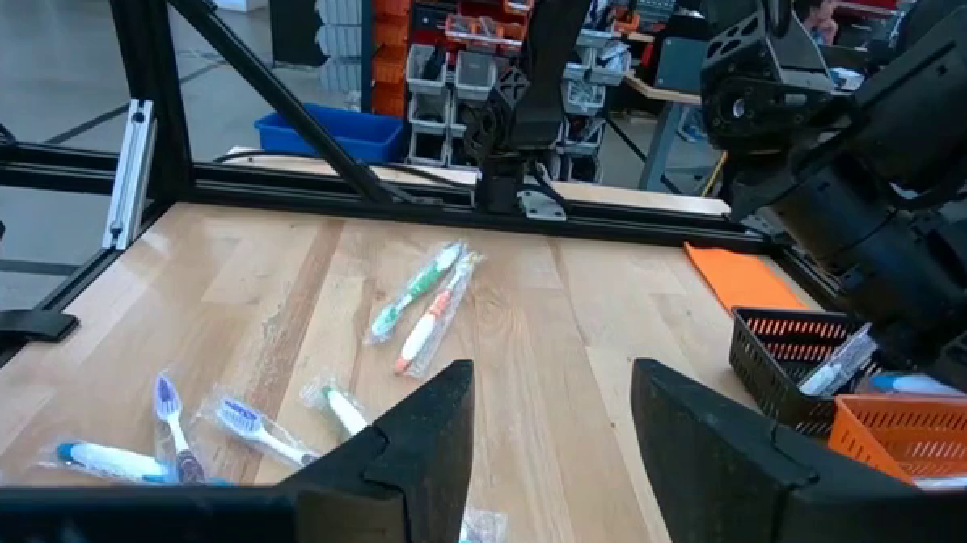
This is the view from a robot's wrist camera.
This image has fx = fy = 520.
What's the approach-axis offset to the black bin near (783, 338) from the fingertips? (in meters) 0.33 meters
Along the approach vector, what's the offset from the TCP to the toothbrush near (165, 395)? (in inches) 7 inches
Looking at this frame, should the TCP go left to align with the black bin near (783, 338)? no
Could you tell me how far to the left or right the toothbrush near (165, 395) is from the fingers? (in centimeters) left by 23 centimeters
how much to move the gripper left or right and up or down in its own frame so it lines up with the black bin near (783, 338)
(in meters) right by 0.24 meters, then down by 0.15 meters
